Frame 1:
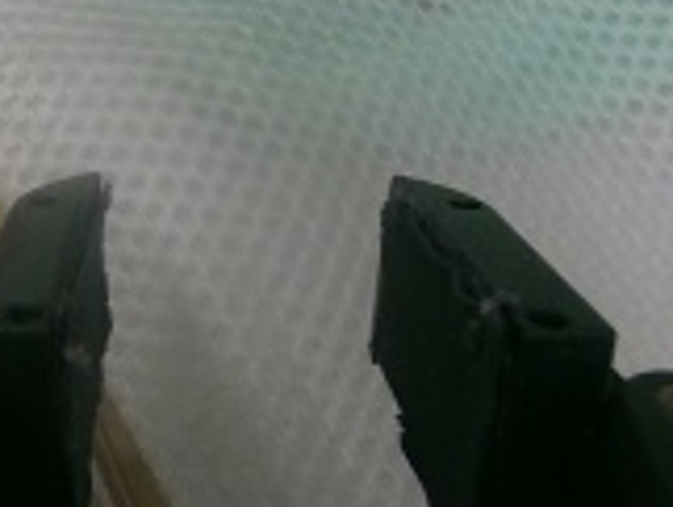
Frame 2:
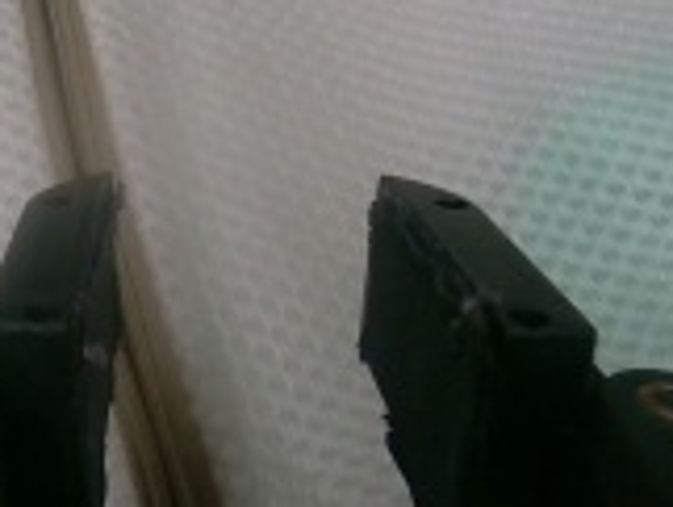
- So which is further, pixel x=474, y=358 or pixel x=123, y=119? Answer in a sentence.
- Of the pair pixel x=474, y=358 and pixel x=123, y=119, the one farther out is pixel x=123, y=119.
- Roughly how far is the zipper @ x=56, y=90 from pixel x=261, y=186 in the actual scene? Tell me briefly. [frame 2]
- The zipper @ x=56, y=90 and pixel x=261, y=186 are 4.2 centimeters apart.
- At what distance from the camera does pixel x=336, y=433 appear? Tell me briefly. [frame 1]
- The picture puts pixel x=336, y=433 at a depth of 13.9 centimeters.
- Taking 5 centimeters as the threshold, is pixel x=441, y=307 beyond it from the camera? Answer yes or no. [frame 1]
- Yes
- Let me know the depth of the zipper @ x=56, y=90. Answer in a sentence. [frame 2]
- The z-distance from the camera to the zipper @ x=56, y=90 is 16.0 centimeters.
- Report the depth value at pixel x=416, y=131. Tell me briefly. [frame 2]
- Pixel x=416, y=131 has a depth from the camera of 17.2 centimeters.
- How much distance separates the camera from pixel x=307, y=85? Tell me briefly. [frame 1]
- The camera is separated from pixel x=307, y=85 by 15.5 centimeters.
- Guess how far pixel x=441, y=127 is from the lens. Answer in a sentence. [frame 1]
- Relative to the camera, pixel x=441, y=127 sits at a depth of 16.2 centimeters.
